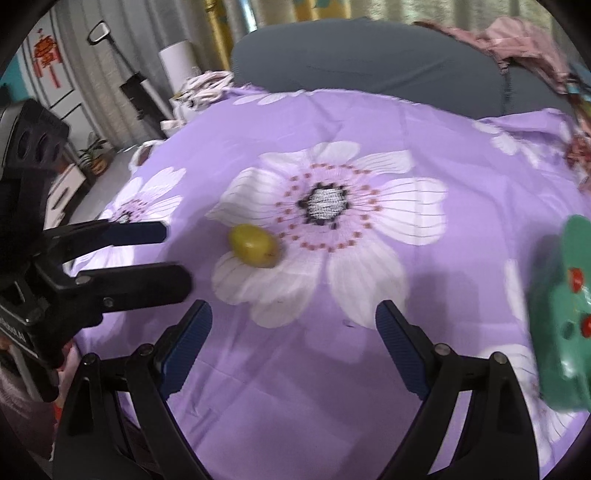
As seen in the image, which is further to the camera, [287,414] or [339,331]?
[339,331]

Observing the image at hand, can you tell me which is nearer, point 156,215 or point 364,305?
point 364,305

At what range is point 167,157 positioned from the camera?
373mm

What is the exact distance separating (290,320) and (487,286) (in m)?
0.166

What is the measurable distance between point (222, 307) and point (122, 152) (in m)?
2.440

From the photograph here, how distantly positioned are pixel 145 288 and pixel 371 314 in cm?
15.4

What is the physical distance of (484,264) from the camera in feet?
0.474

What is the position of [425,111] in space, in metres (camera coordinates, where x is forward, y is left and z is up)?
(0.348, -0.259, 0.262)

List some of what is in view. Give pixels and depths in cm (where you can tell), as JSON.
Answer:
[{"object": "green bowl", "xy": [554, 332]}, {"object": "floor plant", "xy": [94, 155]}, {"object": "green oval fruit", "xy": [253, 245], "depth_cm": 18.7}]

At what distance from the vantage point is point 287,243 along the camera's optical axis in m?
0.216

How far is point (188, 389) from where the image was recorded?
0.128 metres

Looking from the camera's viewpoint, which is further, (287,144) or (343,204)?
(287,144)

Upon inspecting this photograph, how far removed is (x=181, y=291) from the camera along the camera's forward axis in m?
0.087

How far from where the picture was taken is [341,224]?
21.5 centimetres

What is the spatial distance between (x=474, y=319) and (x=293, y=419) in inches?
5.96

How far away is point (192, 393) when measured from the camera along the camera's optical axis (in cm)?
12.6

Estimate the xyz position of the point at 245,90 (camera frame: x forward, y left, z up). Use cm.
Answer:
(53.0, 14.7, 42.9)

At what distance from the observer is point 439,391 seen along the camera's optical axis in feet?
0.156
